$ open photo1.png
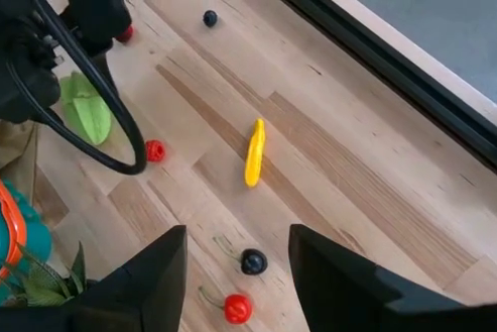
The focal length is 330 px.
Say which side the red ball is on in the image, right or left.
Left.

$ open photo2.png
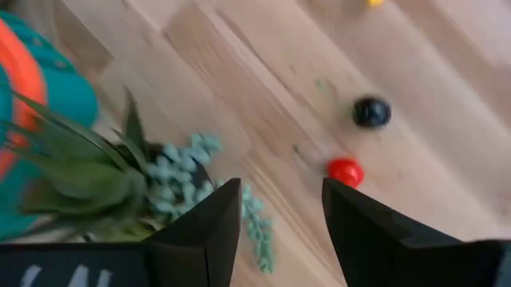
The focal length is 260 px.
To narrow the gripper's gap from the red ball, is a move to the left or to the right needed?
Right.

